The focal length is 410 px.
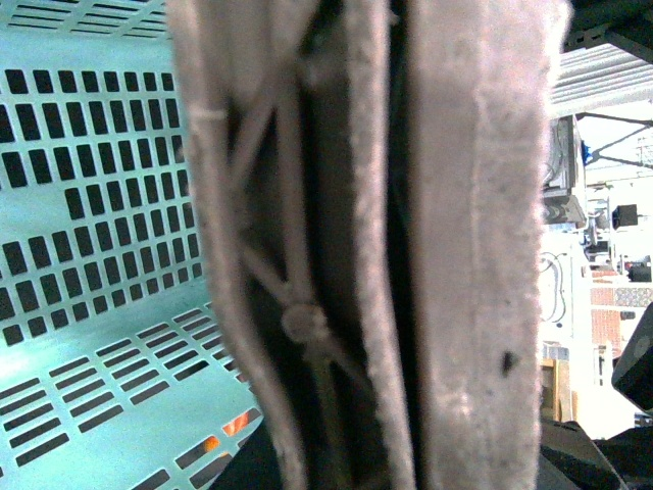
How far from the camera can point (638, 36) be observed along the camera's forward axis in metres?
0.549

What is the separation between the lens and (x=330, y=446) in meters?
0.058

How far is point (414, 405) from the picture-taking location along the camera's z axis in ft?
0.185

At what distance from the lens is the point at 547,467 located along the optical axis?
58mm

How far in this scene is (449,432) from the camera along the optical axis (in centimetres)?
5.6

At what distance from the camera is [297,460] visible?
60 millimetres

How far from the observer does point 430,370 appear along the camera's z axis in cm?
5.3

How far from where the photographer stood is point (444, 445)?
5.6 cm

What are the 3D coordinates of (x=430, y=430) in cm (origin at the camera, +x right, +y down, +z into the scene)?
(1.4, 2.5, 5.6)

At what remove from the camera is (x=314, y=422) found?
60mm

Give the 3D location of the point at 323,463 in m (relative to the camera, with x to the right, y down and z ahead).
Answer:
(0.000, 0.031, 0.058)
